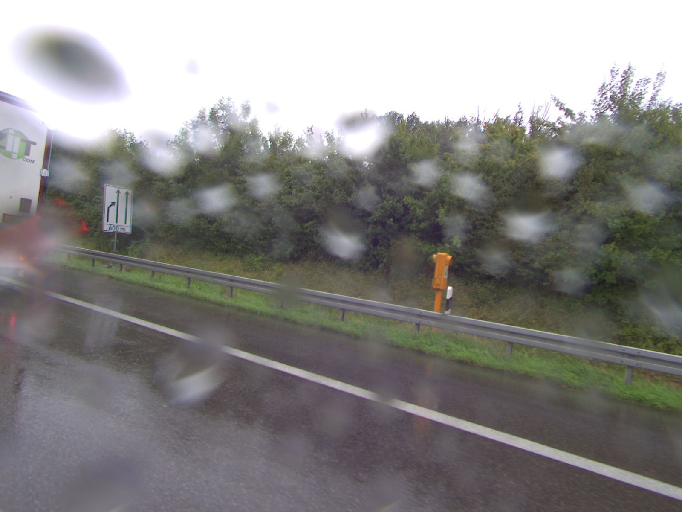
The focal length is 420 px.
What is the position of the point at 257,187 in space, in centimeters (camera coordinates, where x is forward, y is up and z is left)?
(1789, 273, 349)

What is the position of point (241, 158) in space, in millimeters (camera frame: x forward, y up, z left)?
(18694, 4086, 4308)

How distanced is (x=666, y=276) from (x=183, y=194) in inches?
732

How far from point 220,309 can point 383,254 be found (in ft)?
18.5

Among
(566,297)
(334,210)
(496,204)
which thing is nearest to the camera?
(566,297)

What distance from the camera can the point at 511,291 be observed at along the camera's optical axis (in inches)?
473

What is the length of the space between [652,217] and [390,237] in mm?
7630

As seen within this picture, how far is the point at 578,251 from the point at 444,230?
4544 millimetres

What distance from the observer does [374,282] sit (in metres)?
14.5

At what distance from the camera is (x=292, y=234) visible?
17131mm

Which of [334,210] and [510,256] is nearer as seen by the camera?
[510,256]

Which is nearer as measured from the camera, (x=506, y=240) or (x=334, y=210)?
(x=506, y=240)

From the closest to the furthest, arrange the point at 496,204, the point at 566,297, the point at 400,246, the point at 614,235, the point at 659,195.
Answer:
the point at 659,195
the point at 614,235
the point at 566,297
the point at 496,204
the point at 400,246

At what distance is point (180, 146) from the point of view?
2305 cm

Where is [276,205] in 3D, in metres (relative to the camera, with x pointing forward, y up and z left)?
(16.90, 1.90, 2.53)

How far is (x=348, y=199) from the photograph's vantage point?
1516 centimetres

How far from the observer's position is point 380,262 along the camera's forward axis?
1508 cm

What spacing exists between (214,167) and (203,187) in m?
1.61

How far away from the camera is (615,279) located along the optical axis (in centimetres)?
975

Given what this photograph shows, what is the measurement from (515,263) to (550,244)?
1085 mm

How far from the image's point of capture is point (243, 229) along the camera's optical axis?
1825 centimetres

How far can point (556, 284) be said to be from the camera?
38.6 ft

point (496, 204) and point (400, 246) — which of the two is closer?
point (496, 204)
